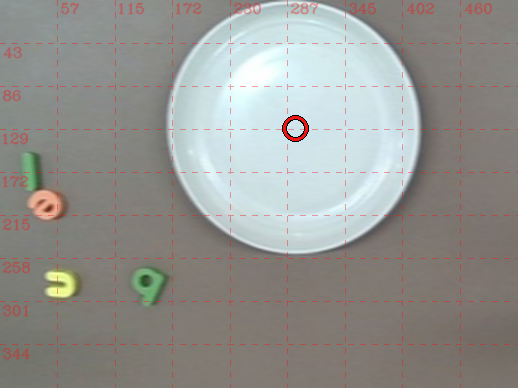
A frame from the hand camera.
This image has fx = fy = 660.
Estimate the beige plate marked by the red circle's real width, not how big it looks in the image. 0.199 meters
